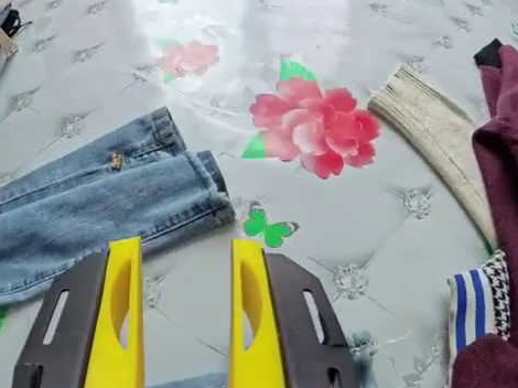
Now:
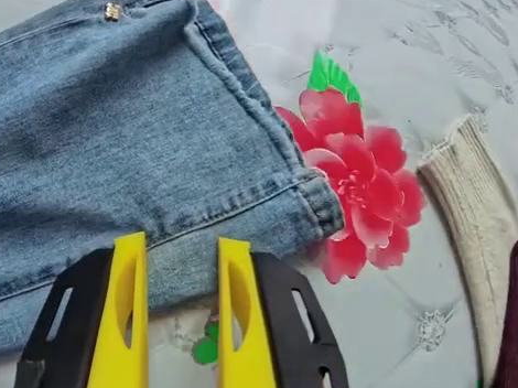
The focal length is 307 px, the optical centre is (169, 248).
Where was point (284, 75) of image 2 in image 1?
[264, 76]
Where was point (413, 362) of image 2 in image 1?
[408, 227]
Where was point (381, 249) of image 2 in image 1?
[354, 156]
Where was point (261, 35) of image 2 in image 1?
[246, 58]
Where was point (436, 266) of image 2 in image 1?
[403, 161]
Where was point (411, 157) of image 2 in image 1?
[361, 100]
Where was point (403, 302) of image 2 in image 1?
[384, 187]
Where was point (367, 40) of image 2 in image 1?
[316, 41]
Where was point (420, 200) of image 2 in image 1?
[375, 123]
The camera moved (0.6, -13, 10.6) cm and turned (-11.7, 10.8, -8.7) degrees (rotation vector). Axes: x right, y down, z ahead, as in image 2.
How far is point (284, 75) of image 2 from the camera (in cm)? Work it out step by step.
In image 1: (264, 76)
Lens distortion: too large to triangulate
Depth by eye ≈ 19.7 cm
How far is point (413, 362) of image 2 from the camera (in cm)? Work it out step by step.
In image 1: (408, 227)
Lens distortion: too large to triangulate
Depth by eye ≈ 18.1 cm
